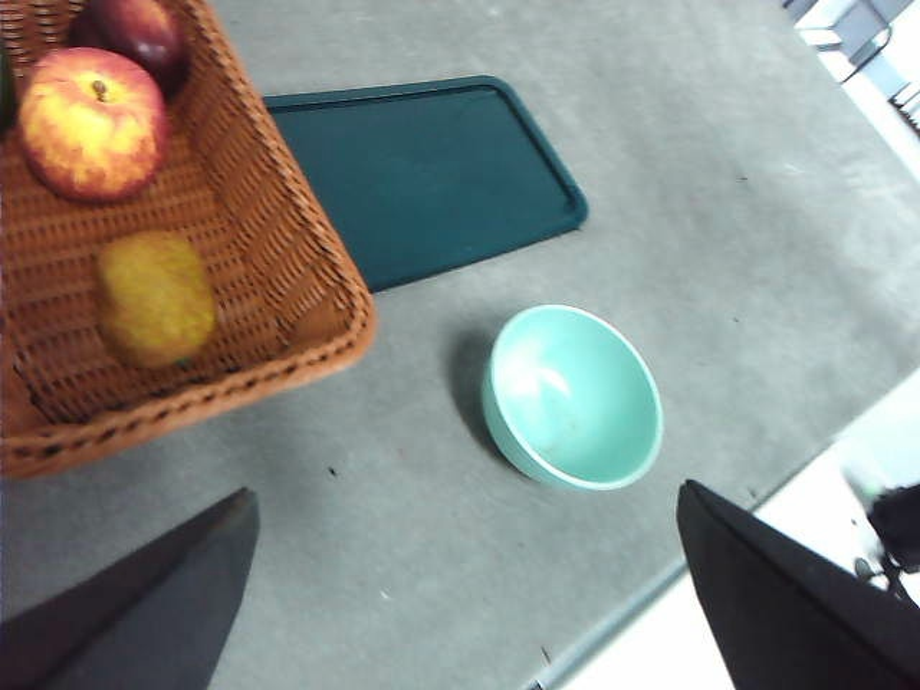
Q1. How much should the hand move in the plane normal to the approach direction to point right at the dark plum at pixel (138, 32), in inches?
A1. To center the dark plum at pixel (138, 32) on the tool axis, the gripper moves 7.2 inches left and 4.2 inches up.

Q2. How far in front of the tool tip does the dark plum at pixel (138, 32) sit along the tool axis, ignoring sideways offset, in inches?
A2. Around 11.5 inches forward.

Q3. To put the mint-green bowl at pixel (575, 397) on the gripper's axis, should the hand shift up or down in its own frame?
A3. For pointing at the mint-green bowl at pixel (575, 397), the required vertical shift in the gripper's frame is down.

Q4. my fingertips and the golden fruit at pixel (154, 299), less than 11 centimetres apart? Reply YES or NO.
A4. NO.

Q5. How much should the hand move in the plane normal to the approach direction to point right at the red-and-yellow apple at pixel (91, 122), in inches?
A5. Move the gripper 7.3 inches left and 2.4 inches up.

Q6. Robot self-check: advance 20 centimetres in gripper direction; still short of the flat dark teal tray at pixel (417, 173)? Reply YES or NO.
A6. YES.

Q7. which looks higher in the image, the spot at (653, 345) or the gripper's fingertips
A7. In the image, the spot at (653, 345) appears higher than the gripper's fingertips.

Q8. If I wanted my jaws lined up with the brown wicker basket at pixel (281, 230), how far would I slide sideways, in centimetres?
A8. Roughly 11.1 centimetres left.

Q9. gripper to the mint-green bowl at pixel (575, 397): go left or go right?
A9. Right, I think.

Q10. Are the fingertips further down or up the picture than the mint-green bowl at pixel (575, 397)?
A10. The fingertips are further down in the picture.

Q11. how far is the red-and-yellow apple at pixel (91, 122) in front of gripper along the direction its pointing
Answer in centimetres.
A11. 23.2 centimetres more.

